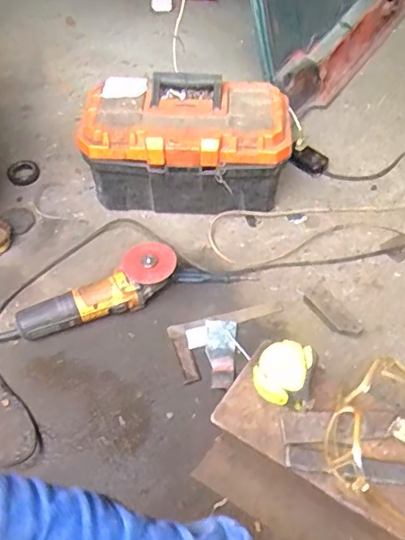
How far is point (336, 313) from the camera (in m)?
0.946
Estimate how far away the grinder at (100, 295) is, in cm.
94.3
